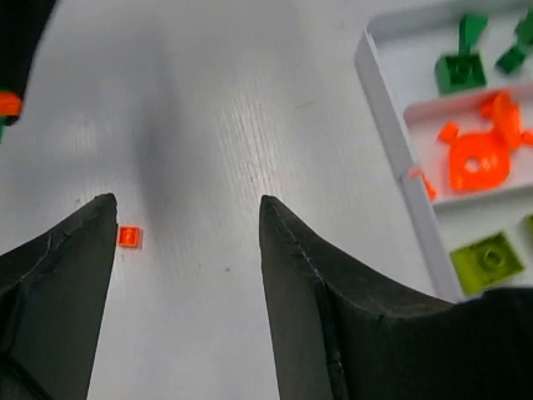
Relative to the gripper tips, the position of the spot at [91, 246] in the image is lower.
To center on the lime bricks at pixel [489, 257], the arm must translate right.
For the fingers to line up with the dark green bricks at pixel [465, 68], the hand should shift 226 mm right.
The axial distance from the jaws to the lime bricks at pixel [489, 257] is 86 mm.
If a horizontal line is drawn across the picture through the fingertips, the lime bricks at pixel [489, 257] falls below it.
